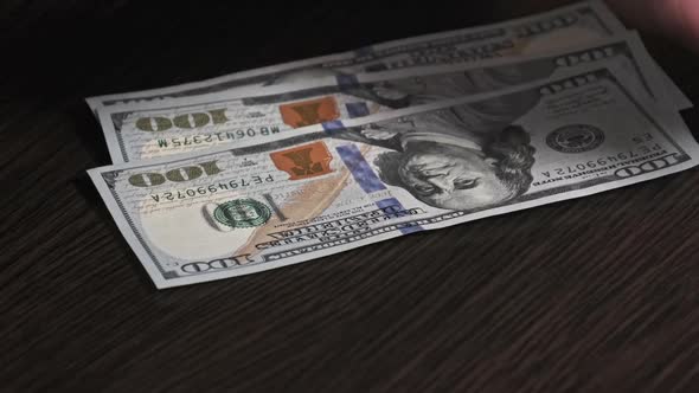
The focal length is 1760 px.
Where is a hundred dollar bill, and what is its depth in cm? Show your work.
Location: (345, 101)
Opposite edges: (108, 134), (648, 58)
Size in the image = √((648 − 108)² + (134 − 58)²) = 545 px
Real size ≈ 15.3 cm
Distance from the camera = focal length × real size ÷ size in the image = 1760 × 15.3 ÷ 545 = 49.4 cm
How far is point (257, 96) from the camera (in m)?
0.498
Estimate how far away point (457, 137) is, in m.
0.474
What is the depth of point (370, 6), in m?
0.548
